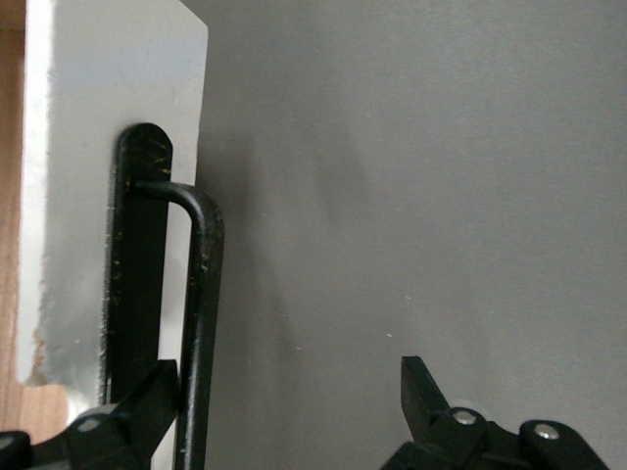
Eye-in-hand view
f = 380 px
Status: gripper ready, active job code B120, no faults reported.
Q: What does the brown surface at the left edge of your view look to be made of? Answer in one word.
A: Wood
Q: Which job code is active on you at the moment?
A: Job code B120
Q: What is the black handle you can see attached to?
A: It is attached to a white panel.
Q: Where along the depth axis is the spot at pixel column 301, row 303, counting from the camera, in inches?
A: roughly 11.8 inches
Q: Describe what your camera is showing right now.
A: A white panel with a worn black handle stands in front of a plain grey surface, with black gripper fingers at the bottom of the view and a strip of wood-look surface on the left.
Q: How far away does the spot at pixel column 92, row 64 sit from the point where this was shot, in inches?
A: roughly 5.1 inches
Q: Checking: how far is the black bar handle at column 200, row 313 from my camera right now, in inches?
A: roughly 5.2 inches
